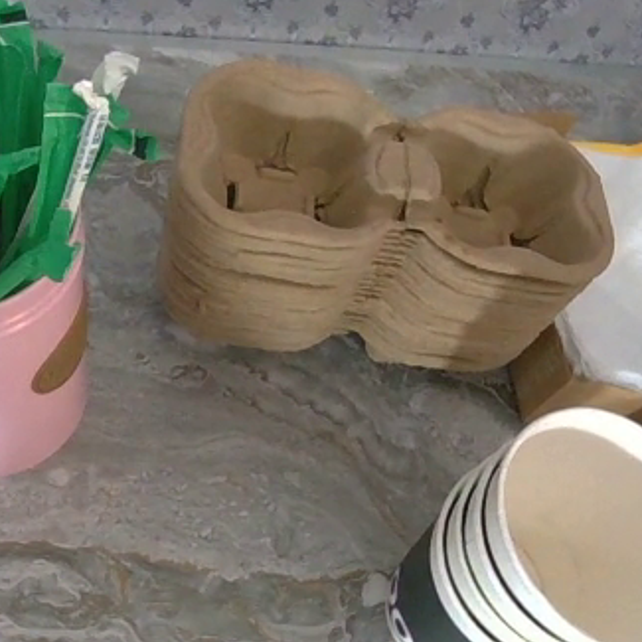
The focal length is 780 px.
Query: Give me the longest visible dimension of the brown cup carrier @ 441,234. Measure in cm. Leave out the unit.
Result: 20.7
